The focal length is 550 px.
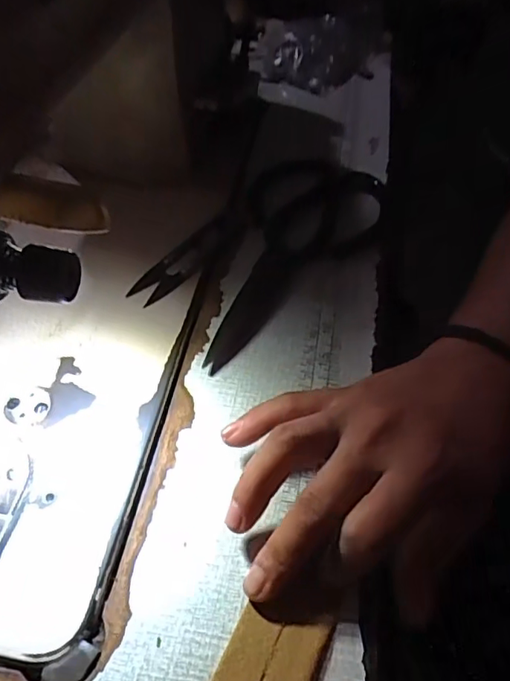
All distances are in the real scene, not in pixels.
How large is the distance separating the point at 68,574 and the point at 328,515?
0.385ft

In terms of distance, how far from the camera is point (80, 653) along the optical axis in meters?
0.224

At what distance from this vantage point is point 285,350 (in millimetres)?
330

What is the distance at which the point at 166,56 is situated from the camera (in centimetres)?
36.4

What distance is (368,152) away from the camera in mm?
479

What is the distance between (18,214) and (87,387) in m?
0.126

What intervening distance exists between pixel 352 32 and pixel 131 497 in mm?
555

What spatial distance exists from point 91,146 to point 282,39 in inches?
12.81

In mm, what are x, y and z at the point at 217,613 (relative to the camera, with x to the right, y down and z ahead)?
(-16, 117, 237)

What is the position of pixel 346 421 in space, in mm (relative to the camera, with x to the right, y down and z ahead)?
(41, 36, 249)

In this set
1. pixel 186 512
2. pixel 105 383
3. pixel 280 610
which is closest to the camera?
pixel 280 610

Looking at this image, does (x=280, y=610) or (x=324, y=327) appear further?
(x=324, y=327)

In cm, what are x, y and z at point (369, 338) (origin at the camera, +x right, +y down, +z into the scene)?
(7.1, -0.1, 34.0)

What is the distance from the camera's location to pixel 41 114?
44.5 cm

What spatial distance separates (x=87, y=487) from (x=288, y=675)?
124 millimetres

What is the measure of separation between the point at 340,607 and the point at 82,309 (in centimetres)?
22.1

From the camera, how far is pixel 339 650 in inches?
9.09

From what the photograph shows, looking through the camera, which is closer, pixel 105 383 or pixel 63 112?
pixel 105 383

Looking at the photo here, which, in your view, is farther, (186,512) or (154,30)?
(154,30)

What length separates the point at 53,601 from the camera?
0.772 ft

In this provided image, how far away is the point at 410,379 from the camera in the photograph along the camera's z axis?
269 mm

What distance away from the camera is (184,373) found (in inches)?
12.49

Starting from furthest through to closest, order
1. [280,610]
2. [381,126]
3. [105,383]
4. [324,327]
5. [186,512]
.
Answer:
[381,126]
[324,327]
[105,383]
[186,512]
[280,610]
